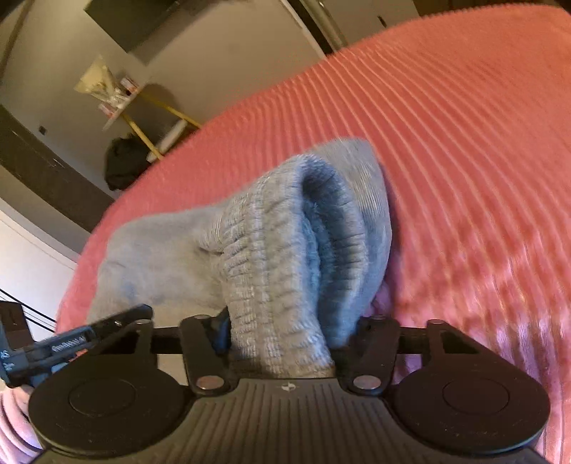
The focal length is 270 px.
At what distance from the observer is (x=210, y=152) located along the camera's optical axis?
445 mm

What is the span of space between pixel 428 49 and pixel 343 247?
0.358 meters

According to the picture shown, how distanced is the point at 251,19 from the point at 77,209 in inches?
95.73

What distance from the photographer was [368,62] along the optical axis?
0.328 metres

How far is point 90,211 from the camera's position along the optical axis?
2.236 m

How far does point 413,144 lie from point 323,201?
0.147 m

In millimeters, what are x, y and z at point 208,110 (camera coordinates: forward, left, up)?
(1707, 588, 953)

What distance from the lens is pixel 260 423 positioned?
4.6cm

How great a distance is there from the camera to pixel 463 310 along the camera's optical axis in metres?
0.131

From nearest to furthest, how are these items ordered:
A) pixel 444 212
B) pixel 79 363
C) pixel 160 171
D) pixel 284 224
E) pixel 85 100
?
pixel 79 363 → pixel 284 224 → pixel 444 212 → pixel 160 171 → pixel 85 100

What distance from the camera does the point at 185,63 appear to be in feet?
4.616

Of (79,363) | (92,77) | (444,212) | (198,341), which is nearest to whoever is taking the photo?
(79,363)

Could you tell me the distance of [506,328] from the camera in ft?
0.356

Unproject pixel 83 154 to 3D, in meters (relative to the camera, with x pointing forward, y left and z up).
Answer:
(1.804, 1.881, 0.805)

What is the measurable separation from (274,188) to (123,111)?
1803mm

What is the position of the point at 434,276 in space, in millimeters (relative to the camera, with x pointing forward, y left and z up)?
(151, -91, -22)

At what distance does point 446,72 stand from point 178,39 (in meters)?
1.774

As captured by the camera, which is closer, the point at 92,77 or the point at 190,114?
the point at 92,77

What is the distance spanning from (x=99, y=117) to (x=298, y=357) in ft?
7.734

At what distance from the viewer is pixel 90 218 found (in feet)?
7.507

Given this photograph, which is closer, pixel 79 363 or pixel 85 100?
pixel 79 363

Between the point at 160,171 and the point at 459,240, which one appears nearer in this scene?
the point at 459,240

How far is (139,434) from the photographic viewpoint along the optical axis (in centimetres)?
3.6
